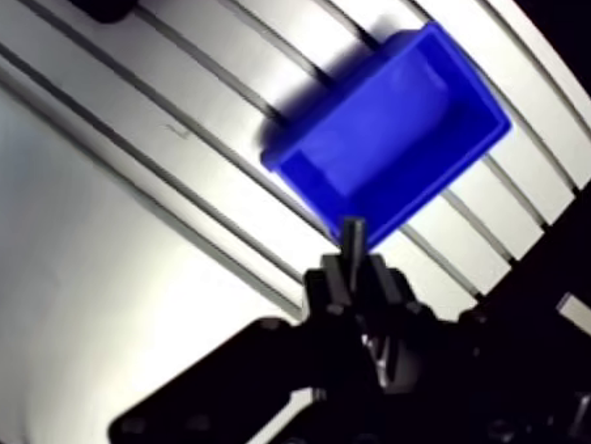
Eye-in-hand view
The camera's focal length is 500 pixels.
Depth reading at the blue bin at (385, 130)? 16.6 inches
What distance is the surface at (498, 62) from the camera at? 16.0 inches
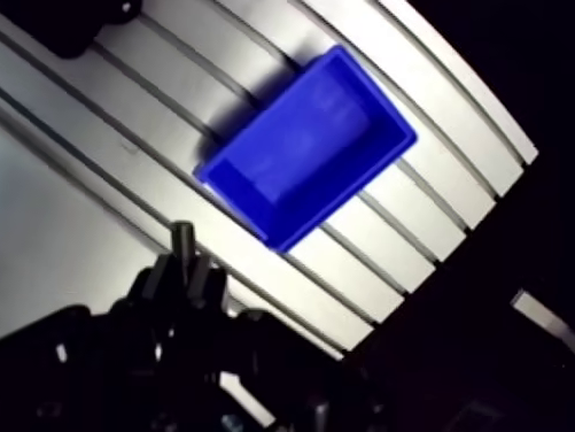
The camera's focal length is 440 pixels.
Depth reading at the tray at (302, 144)? 16.5 inches
What distance is the surface at (495, 124) from the camera at? 16.8 inches
